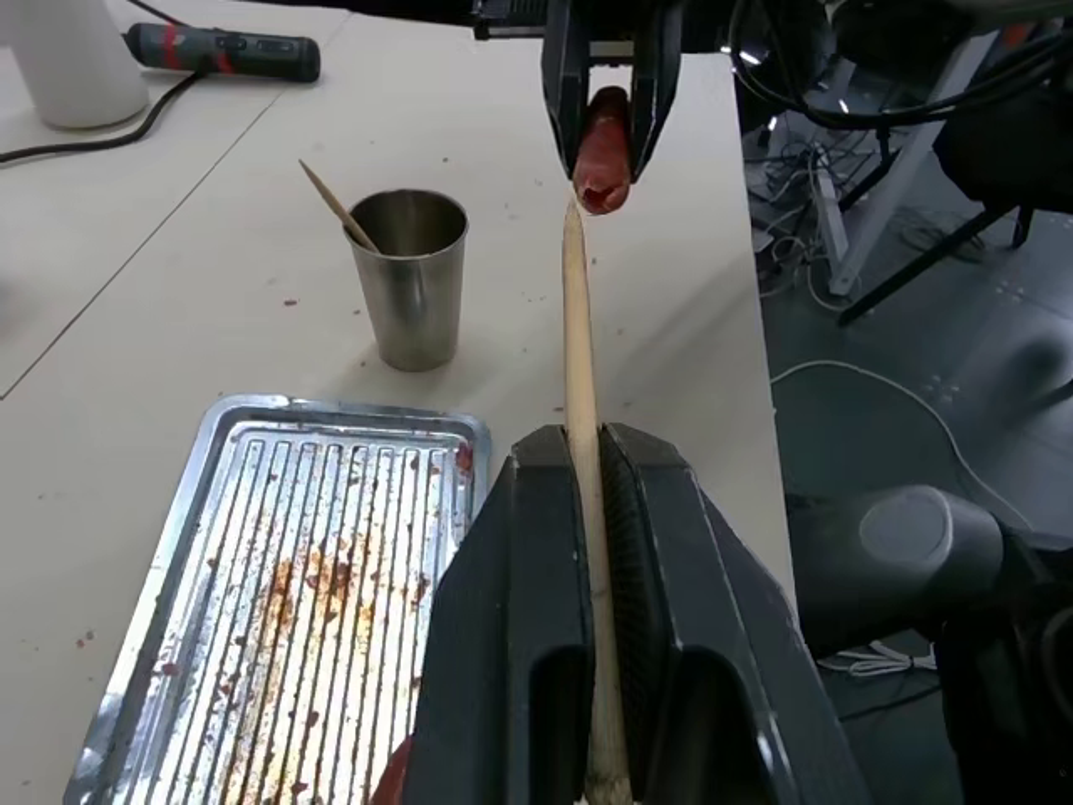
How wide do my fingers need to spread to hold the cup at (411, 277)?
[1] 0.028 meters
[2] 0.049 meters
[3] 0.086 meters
2
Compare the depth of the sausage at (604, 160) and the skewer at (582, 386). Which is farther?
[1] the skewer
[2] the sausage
2
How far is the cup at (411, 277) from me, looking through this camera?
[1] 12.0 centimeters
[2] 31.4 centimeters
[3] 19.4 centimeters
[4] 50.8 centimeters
2
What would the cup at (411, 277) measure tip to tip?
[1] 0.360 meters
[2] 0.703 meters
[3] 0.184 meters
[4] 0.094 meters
4
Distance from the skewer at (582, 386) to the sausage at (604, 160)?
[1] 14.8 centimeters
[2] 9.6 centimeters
2
